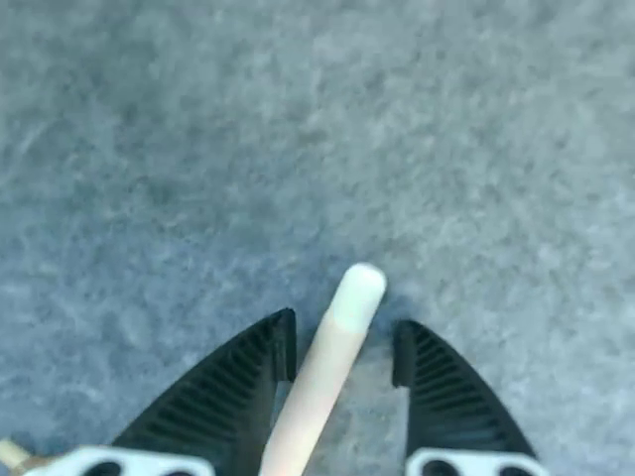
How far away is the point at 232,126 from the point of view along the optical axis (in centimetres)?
14.8

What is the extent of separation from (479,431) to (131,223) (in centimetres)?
12.6

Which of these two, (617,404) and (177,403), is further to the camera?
(617,404)

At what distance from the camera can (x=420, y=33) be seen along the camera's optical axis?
0.14 m

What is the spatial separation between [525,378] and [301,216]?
9.1 centimetres

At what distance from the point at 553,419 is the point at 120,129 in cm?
17.3

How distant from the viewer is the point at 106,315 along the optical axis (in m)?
0.16

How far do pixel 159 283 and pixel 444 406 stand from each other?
0.346 ft

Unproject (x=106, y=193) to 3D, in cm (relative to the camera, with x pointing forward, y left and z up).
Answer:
(15.4, 7.7, 1.5)

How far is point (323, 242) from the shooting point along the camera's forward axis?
0.15 meters

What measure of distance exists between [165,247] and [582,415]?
0.15 m

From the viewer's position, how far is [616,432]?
0.15 metres

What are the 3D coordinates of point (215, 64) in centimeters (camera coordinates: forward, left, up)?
(14.7, 3.8, 5.7)

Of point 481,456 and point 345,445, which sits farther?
point 345,445

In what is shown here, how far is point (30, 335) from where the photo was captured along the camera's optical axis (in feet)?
0.53

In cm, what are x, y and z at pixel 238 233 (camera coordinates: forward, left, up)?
(15.1, 3.1, 0.2)

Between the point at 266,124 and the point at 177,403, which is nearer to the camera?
the point at 177,403

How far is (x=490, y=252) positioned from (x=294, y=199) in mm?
66

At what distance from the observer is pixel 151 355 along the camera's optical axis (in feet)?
0.52

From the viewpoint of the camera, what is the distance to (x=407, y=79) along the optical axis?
0.14m

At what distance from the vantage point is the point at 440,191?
0.472 ft
